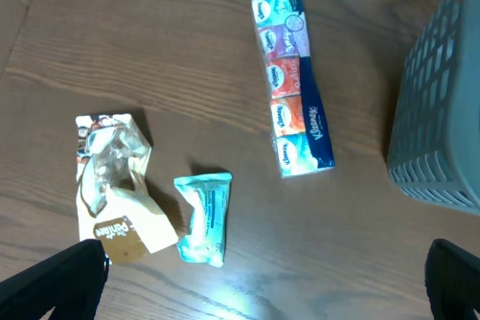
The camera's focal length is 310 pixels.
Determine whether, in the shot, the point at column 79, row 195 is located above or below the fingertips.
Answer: above
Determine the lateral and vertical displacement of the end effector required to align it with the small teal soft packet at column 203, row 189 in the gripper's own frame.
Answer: 66 millimeters left, 163 millimeters down
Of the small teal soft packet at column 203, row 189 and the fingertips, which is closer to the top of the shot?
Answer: the small teal soft packet at column 203, row 189
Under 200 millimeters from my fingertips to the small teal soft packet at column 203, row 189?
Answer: no
